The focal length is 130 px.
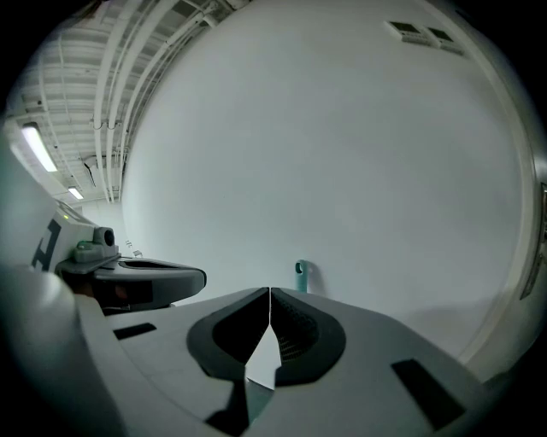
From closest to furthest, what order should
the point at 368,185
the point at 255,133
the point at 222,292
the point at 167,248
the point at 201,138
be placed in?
the point at 368,185
the point at 255,133
the point at 201,138
the point at 222,292
the point at 167,248

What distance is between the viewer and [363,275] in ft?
0.590

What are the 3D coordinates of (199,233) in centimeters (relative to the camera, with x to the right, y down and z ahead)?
(-22.7, 4.3, 36.5)

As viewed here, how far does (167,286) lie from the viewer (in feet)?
0.262

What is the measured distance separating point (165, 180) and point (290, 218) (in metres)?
0.575

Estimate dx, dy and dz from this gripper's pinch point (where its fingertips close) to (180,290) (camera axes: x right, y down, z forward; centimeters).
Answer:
(-7.4, 1.0, -1.6)

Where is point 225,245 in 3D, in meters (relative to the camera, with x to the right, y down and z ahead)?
(-0.124, 0.067, 0.318)

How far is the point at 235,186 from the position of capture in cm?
27.5

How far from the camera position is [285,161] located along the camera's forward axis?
0.215 m

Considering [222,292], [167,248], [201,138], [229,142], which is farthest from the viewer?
[167,248]

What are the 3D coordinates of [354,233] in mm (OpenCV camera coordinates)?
(126, 22, 181)

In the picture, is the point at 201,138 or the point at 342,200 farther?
the point at 201,138

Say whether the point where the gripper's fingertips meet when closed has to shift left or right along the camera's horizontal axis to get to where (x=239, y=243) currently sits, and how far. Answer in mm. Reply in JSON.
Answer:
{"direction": "left", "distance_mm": 71}

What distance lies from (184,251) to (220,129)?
446 millimetres

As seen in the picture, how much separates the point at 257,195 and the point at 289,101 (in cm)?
19.1

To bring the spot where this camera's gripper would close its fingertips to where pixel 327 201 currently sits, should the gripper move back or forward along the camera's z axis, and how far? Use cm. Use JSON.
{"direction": "forward", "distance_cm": 8.7}

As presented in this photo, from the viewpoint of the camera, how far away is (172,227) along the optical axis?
46.7 cm

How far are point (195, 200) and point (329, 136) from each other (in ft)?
1.236

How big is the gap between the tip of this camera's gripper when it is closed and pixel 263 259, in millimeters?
165

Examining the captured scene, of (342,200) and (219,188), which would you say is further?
(219,188)

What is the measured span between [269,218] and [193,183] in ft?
0.906

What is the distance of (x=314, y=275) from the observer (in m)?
0.221

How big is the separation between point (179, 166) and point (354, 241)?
545 millimetres

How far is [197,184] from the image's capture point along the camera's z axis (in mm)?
338

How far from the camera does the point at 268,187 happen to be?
23.8 cm

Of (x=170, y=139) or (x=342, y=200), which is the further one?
(x=170, y=139)

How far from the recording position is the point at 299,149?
0.199m
